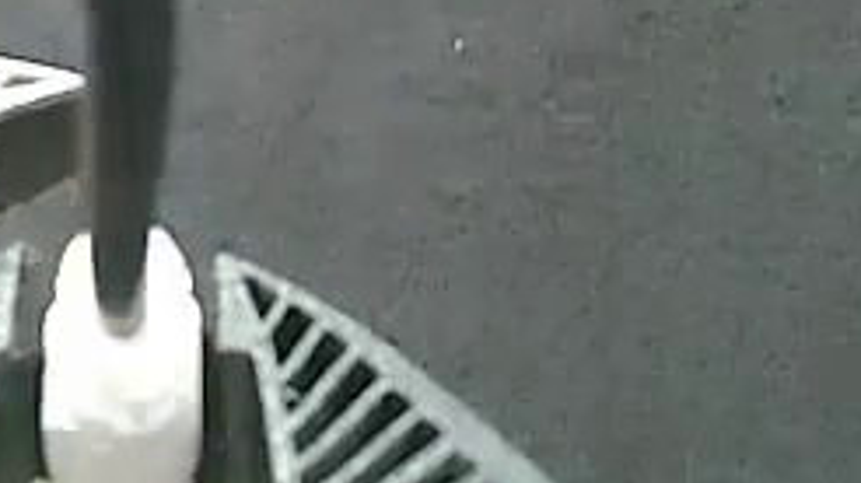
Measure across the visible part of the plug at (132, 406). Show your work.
Actual span ≈ 1.2 cm
Opposite edges: (40, 412), (201, 402)
Apparent span = √((201 − 40)² + (412 − 402)²) = 161 px
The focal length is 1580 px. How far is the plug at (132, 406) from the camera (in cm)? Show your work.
Depth = focal length × actual span / apparent span = 1580 × 1.2 / 161 = 11.8 cm
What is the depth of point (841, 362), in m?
0.23
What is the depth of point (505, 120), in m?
0.27
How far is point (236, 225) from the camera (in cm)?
26.6
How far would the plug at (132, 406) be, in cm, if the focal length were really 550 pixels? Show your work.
Depth = focal length × actual span / apparent span = 550 × 1.2 / 161 = 4.1 cm
